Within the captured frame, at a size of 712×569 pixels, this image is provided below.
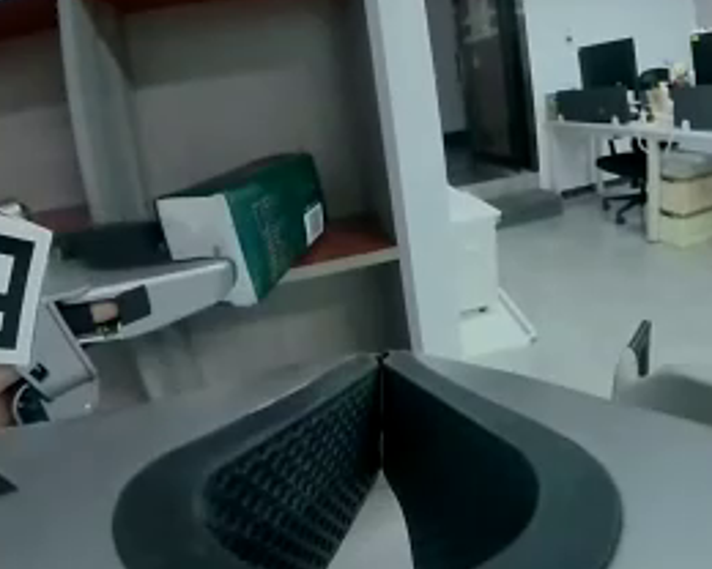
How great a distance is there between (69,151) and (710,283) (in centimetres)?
257.9

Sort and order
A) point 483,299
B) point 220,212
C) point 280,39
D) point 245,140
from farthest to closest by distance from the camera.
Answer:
point 483,299, point 245,140, point 280,39, point 220,212

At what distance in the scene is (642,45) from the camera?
2788 mm

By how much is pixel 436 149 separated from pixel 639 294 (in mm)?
1979

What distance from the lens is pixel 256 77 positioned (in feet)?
1.332

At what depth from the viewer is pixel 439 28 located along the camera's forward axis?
2921 millimetres

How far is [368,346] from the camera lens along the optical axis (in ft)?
1.857

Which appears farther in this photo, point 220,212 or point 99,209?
point 99,209

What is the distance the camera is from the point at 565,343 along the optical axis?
5.707 feet

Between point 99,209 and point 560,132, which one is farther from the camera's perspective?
point 560,132

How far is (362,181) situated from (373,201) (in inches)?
1.55

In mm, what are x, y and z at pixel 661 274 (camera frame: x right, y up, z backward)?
(1661, -50, -1992)

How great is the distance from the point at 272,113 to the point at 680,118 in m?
2.444

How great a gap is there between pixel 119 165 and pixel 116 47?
0.120 m

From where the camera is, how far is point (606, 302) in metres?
1.914

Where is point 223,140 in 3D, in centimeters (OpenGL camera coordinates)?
(-15.0, 15.1, -43.1)

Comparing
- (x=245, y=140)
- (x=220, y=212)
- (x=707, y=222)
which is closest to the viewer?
(x=220, y=212)

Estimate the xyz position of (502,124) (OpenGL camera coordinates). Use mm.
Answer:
(1220, 1278, -3104)

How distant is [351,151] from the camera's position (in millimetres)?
458

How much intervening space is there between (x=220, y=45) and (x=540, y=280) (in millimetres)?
2219

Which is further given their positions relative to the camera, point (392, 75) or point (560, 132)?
point (560, 132)

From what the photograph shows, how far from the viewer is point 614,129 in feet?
7.412

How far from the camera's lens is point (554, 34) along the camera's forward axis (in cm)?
265.7
